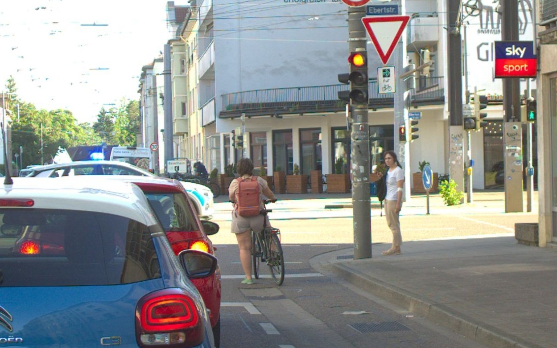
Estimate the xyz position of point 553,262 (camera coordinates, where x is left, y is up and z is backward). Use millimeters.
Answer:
(-3626, -1161, -20319)

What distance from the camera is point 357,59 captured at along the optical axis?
244ft

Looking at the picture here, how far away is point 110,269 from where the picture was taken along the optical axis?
5657 mm

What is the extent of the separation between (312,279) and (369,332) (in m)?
6.54

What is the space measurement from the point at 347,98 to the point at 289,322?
194 ft

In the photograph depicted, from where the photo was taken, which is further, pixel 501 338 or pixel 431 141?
pixel 431 141

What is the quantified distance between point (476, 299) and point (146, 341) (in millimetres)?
10432

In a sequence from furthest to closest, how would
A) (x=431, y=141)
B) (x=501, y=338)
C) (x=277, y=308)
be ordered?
(x=431, y=141)
(x=277, y=308)
(x=501, y=338)

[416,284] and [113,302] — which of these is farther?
[416,284]

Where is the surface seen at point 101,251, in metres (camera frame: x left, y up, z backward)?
(0.68, -0.30, -5.83)

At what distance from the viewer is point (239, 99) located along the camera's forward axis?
7408 centimetres

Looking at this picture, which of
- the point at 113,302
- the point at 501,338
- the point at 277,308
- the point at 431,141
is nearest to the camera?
the point at 113,302

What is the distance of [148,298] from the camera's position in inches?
229

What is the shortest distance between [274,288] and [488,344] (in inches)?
276

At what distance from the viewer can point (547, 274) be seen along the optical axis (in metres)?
17.9

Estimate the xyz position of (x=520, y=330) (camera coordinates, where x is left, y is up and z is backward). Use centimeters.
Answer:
(-204, -131, -1296)

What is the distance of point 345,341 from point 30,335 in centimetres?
852

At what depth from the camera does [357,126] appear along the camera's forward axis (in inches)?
2768

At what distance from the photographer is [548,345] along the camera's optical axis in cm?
1184

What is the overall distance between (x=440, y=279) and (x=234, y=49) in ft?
185

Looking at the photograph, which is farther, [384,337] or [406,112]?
[406,112]

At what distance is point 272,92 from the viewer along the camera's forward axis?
243 feet

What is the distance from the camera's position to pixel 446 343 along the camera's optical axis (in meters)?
13.2
